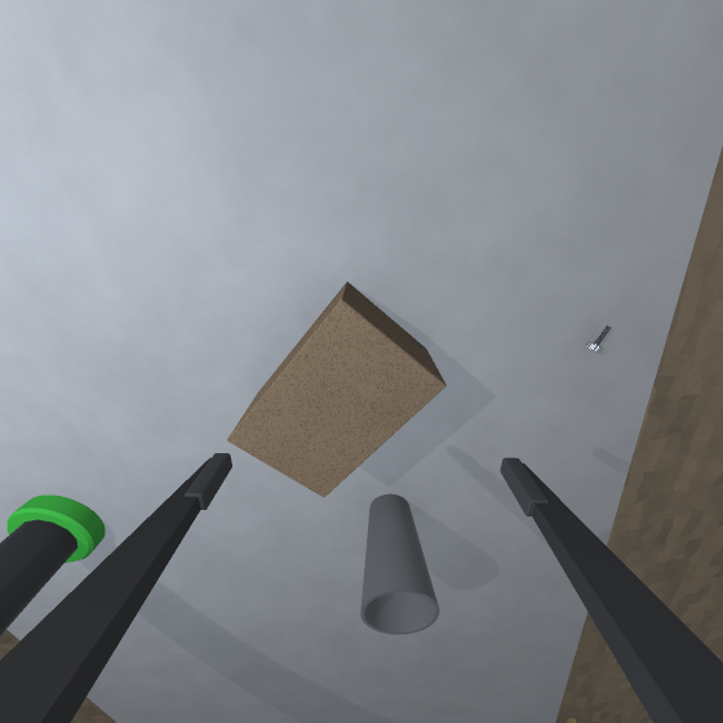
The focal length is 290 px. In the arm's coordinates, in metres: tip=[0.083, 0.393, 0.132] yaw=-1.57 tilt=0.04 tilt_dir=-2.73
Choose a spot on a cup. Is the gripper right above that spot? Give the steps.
Cup: pixel (395, 572)
Where the gripper would land: (364, 372)
Offset right in the image ≈ 0.028 m
Offset up in the image ≈ -0.175 m
Image right, in the arm's axes = (cos(yaw), sin(yaw)) = (cos(-1.57), sin(-1.57)) = (0.001, -1.000)
Image up, in the arm's axes = (-sin(yaw), cos(yaw)) = (1.000, 0.001)
Move = offset right · image right + offset up · image up = 0.028 · (0.001, -1.000) + (-0.175) · (1.000, 0.001) = (-0.175, -0.028) m
New position = tip + move = (0.083, 0.393) + (-0.175, -0.028) = (-0.092, 0.365) m
Distance to move = √((-0.175)² + (-0.028)²) = 0.177 m
Lined up (within 0.02 m)? 0.177 ≥ 0.02, so no
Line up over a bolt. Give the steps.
Bolt: pixel (598, 340)
Where the gripper would land: (364, 372)
Offset right in the image ≈ 0.195 m
Offset up in the image ≈ 0.001 m
Image right, in the arm's axes = (cos(yaw), sin(yaw)) = (cos(-1.57), sin(-1.57)) = (0.001, -1.000)
Image up, in the arm's axes = (-sin(yaw), cos(yaw)) = (1.000, 0.001)
Move = offset right · image right + offset up · image up = 0.195 · (0.001, -1.000) + 0.001 · (1.000, 0.001) = (0.001, -0.195) m
New position = tip + move = (0.083, 0.393) + (0.001, -0.195) = (0.084, 0.198) m
Distance to move = √(0.001² + (-0.195)²) = 0.195 m
Lined up to begin with (within 0.02 m)? 0.195 ≥ 0.02, so no
